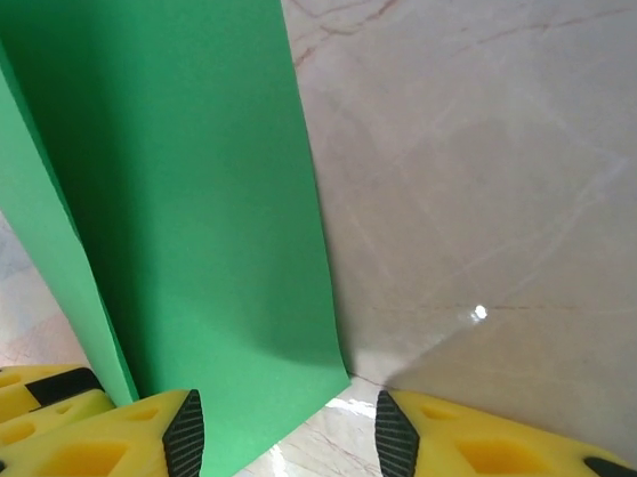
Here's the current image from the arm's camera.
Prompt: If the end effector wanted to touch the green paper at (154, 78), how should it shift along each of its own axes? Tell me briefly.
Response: You'd move 2.7 centimetres left, 6.2 centimetres up and 2.7 centimetres forward.

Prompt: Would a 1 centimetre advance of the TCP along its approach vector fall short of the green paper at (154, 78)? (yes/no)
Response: yes

